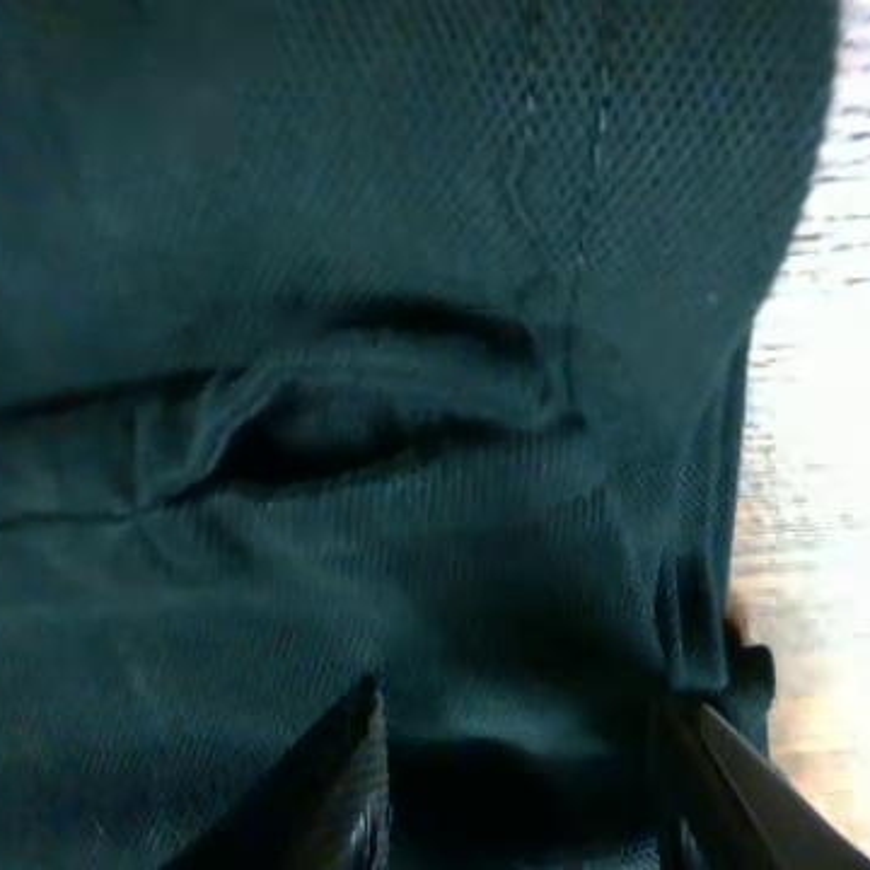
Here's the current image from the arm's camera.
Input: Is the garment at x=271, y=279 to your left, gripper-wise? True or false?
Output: true
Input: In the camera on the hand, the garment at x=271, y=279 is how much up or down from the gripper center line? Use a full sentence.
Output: In the tool frame, the up-or-down offset from the tool line to the garment at x=271, y=279 is 54 millimetres up.
